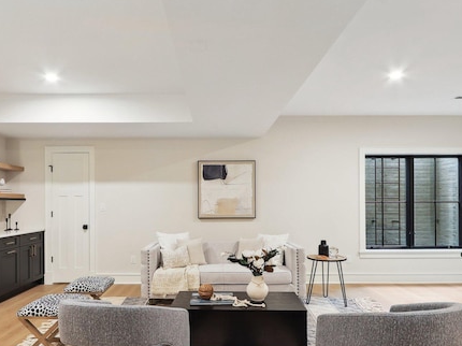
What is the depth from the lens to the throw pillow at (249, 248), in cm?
491.0
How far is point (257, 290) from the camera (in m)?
3.16
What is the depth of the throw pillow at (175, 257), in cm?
453.1
